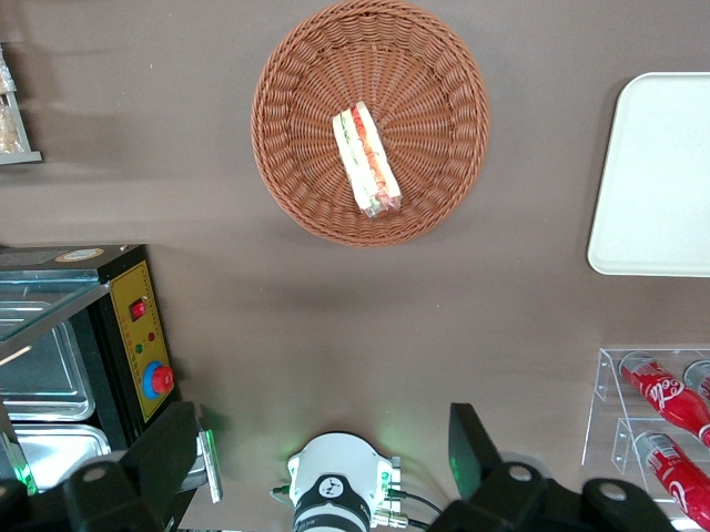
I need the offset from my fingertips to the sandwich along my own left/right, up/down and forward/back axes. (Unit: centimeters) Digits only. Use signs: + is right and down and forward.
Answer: (+2.4, -12.3, +36.3)
